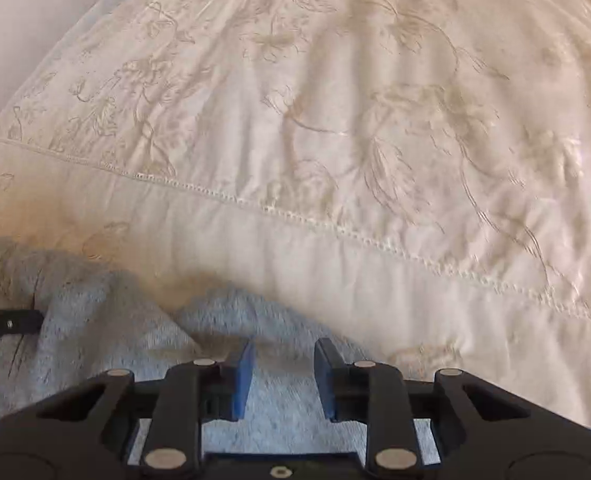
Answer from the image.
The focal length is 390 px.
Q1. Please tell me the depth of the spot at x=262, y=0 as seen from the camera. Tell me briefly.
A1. About 404 mm from the camera.

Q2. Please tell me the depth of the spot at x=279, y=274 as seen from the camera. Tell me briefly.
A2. About 255 mm from the camera.

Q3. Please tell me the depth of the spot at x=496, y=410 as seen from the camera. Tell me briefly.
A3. About 72 mm from the camera.

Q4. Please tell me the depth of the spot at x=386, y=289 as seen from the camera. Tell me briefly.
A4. About 231 mm from the camera.

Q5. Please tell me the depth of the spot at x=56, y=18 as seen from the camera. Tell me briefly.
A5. About 1011 mm from the camera.

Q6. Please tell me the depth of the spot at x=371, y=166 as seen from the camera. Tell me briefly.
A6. About 265 mm from the camera.

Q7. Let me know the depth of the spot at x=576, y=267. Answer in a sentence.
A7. I'd say 196 mm.

